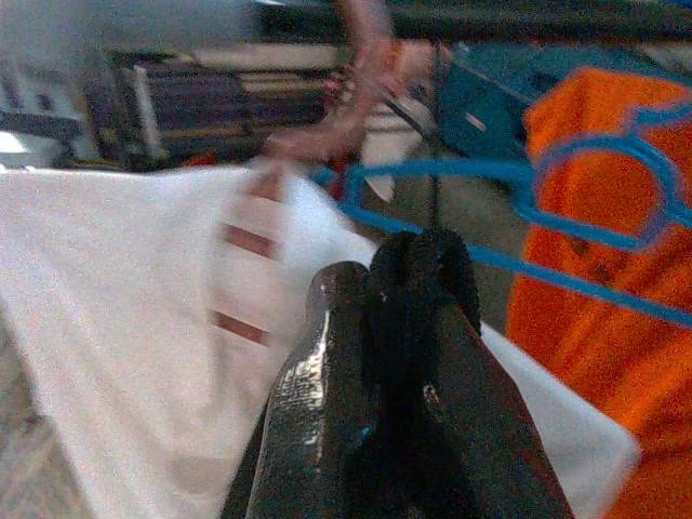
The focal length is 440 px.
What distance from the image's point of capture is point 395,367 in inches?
2.63

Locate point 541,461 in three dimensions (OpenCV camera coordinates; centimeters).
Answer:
(2.5, 2.7, 5.7)

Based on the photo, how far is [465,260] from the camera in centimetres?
8.4

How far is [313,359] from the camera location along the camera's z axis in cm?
6.5

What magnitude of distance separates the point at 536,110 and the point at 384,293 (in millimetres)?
557

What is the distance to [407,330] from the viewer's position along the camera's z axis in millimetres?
66

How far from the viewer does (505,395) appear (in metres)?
0.061

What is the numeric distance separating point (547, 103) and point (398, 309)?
54.9 centimetres

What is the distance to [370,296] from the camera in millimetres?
71

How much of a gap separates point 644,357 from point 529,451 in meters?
0.435

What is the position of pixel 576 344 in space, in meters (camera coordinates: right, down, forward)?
(0.253, 0.096, 0.491)

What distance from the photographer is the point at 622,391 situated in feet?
1.396

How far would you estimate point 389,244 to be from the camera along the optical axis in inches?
3.25

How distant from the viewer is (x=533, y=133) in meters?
0.553

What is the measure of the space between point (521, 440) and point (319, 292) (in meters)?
0.042

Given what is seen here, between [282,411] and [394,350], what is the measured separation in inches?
0.73

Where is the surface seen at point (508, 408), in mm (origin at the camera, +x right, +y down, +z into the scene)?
(21, 20, 60)
